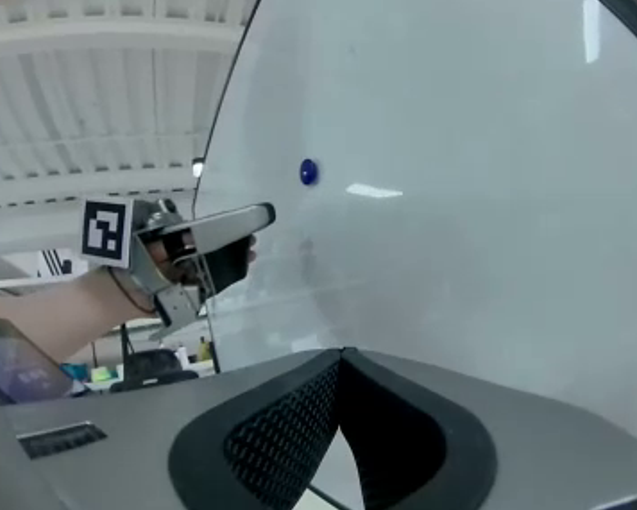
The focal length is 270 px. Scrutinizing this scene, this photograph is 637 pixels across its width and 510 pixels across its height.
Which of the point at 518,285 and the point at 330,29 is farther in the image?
the point at 330,29

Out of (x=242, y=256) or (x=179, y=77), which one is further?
(x=179, y=77)

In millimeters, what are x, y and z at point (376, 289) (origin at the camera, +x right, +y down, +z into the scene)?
(53, 32, 249)

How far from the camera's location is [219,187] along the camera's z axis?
0.73m

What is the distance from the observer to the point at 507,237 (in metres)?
0.14

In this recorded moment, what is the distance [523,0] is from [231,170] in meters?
0.62

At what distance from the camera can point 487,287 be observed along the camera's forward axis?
0.16m

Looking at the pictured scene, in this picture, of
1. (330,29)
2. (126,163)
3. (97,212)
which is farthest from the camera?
(126,163)

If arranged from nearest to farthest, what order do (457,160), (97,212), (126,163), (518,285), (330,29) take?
(518,285), (457,160), (97,212), (330,29), (126,163)

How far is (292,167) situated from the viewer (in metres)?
0.36

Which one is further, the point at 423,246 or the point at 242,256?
the point at 242,256

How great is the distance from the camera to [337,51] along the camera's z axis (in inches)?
9.73

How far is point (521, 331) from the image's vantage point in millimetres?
143

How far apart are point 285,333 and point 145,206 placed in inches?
11.14

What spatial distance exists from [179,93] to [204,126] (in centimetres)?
46.8

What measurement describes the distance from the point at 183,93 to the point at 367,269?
2.45 metres

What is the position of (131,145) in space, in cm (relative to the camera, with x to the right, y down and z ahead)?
(-187.4, -100.3, 227.7)

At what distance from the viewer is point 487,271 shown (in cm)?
15.8

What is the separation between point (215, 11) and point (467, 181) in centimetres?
209.5

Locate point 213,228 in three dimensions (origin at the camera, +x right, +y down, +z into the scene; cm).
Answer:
(-9.7, -2.3, 24.3)

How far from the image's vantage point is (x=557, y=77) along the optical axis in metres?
0.10

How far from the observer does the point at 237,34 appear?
1439 millimetres

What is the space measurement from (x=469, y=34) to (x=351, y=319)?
0.28m
